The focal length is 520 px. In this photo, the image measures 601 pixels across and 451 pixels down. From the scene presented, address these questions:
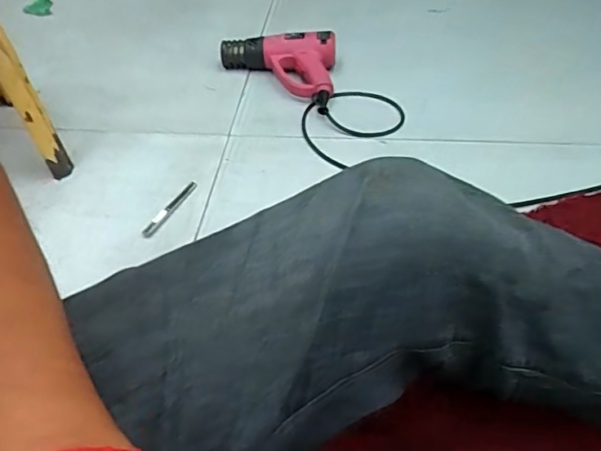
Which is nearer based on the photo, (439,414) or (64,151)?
(439,414)

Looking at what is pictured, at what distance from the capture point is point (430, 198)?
35.9 centimetres

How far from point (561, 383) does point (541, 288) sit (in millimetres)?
79

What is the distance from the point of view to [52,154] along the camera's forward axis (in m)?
0.773

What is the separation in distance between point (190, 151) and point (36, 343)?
25.47 inches

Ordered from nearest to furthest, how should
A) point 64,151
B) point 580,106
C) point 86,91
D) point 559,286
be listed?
point 559,286 < point 64,151 < point 86,91 < point 580,106

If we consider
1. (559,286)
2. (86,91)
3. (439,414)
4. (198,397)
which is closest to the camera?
(198,397)

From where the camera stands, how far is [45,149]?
76.9cm

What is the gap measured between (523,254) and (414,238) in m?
0.090

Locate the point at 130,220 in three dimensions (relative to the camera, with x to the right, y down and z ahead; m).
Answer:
(-0.234, -0.007, 0.708)

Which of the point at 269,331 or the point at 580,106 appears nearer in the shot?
the point at 269,331

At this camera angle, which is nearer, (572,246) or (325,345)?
(325,345)

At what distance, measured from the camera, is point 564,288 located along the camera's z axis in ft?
1.230

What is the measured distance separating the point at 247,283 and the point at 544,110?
4.972ft

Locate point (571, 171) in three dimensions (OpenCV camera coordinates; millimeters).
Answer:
(434, -87, 828)

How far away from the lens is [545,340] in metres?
0.378

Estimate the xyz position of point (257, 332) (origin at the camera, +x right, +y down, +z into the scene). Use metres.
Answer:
(-0.027, 0.068, 0.329)

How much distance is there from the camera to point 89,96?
104.5 centimetres

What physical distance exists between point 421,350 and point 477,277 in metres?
0.064

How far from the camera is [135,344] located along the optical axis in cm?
32.9

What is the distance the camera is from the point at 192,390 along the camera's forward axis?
1.060ft

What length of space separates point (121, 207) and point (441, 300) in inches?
20.45

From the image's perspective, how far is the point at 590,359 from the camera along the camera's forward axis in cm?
38.5
